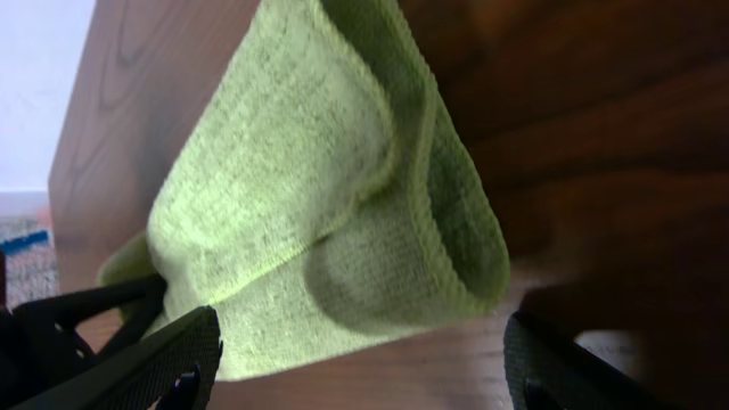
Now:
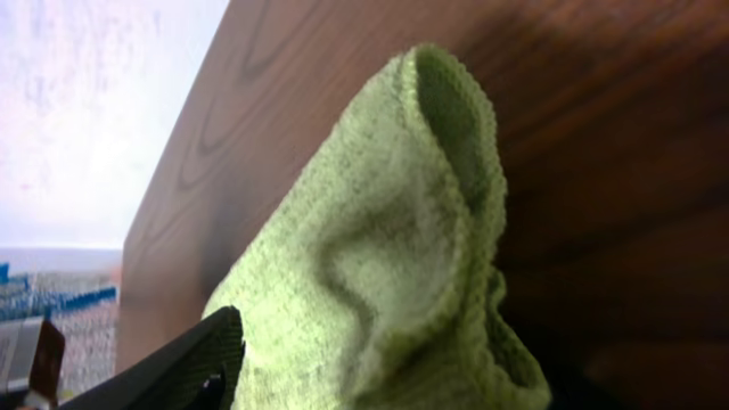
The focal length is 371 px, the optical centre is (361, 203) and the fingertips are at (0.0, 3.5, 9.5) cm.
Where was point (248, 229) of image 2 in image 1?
[181, 133]
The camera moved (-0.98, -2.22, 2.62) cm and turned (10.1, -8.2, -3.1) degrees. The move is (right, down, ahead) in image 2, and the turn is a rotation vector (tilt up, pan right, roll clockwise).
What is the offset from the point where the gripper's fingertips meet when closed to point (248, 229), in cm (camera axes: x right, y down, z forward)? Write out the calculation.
In image 1: (181, 133)
Lens distortion: small
With the camera's turn undone = (181, 133) rotated by (-10.1, 8.2, 3.1) degrees = (247, 194)
Shift in y = 194 − 229 = -35 px
Pixels from centre = 194 − 203 = -9 px
Depth = (focal length × move down − pixels from centre × move ahead) ÷ shift = (371 × (-2.22) − (-9) × 2.62) ÷ (-35) = (-823.62 − (-23.58)) ÷ (-35) = -800.04 ÷ (-35) = 22.9 cm
Right of the camera = (x − centre x) × depth ÷ focal length = (248 − 361) × 22.9 ÷ 371 = -7.0 cm
Down from the camera = (y − centre y) × depth ÷ focal length = (229 − 203) × 22.9 ÷ 371 = 1.6 cm
From the fingertips = (right, down, depth) − fingertips = (-7.0, 1.6, 22.9) − (0.0, 3.5, 9.5) = (-7.0, -1.9, 13.4) cm
If I closed now, would that point be between the fingertips? no
